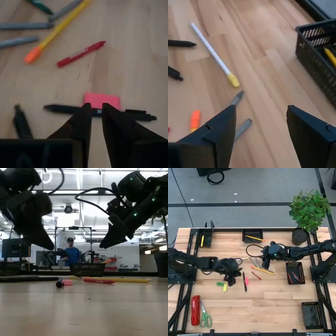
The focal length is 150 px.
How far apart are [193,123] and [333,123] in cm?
19.4

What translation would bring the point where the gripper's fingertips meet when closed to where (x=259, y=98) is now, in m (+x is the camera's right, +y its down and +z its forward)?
(0.003, 0.002, 0.120)

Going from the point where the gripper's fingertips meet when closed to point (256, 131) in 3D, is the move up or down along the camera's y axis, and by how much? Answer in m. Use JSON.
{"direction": "down", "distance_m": 0.044}

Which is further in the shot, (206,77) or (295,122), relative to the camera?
(206,77)

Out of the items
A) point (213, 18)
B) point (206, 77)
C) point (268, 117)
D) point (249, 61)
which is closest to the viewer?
point (268, 117)

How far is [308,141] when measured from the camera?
0.077 m

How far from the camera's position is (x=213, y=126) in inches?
2.82

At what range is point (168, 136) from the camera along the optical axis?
0.187 metres

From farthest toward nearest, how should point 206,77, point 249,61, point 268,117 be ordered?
point 249,61 > point 206,77 > point 268,117

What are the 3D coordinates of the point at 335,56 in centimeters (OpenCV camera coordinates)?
(15.9, -5.2, 29.2)

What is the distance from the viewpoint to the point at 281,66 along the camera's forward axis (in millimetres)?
269

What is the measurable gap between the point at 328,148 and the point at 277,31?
0.964 feet

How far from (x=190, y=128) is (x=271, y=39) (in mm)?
217

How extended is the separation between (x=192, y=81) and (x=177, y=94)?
1.16 inches

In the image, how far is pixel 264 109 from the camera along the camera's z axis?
8.69 inches

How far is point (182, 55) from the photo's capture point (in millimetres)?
260

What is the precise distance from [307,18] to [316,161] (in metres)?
0.359

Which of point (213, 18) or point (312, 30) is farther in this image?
point (213, 18)

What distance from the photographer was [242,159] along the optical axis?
182mm

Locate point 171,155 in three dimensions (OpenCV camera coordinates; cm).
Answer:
(-1.9, 1.7, 3.5)

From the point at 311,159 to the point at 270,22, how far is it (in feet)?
1.017

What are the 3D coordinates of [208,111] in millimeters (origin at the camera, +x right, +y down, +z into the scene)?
(-61, 38, 210)

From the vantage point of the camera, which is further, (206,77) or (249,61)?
(249,61)

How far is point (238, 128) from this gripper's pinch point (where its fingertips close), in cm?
10.1

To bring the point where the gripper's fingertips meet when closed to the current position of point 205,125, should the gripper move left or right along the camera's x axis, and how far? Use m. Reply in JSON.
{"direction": "left", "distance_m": 0.031}

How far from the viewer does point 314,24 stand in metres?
0.252

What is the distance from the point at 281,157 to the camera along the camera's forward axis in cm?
18.8
